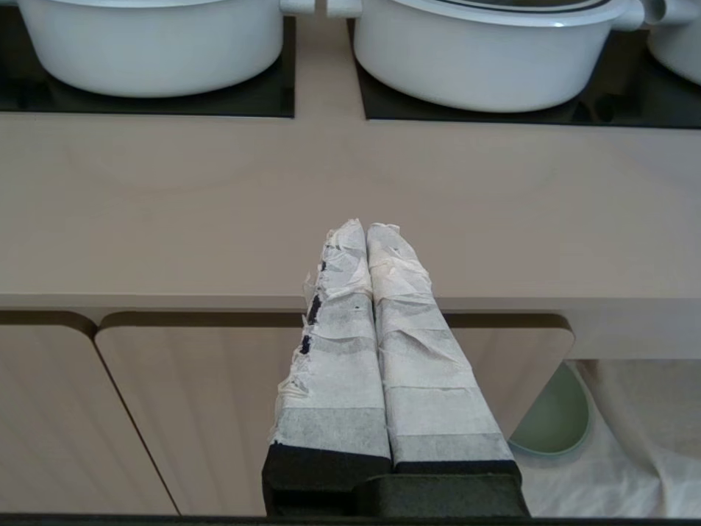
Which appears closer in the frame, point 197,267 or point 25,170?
point 197,267

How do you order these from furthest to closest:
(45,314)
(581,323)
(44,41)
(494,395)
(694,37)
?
(694,37), (44,41), (494,395), (581,323), (45,314)

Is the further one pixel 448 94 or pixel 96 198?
pixel 448 94

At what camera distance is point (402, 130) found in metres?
0.546

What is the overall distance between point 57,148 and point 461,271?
0.418 m

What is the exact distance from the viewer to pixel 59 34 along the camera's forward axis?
0.507 m

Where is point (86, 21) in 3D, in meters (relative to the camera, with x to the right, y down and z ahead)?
(-0.276, -0.252, 0.483)

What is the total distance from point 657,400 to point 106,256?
87.2cm

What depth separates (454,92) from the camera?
0.564 meters

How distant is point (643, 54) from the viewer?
736mm

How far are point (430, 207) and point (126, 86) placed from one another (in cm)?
37.2

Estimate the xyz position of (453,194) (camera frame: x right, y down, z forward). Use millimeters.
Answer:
(99, -66, 467)

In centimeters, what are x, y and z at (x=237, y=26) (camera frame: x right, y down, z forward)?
(-12.8, -26.7, 53.3)

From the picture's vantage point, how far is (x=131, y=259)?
37.7 centimetres

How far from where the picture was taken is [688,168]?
0.532m

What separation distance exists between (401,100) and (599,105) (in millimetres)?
253

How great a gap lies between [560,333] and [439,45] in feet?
1.104

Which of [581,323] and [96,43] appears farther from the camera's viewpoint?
[96,43]

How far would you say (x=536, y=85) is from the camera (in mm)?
560

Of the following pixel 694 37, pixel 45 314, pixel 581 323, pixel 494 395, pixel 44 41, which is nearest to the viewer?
pixel 45 314

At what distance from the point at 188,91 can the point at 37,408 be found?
377 mm

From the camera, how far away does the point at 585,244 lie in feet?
1.408

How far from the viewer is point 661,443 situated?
766 mm
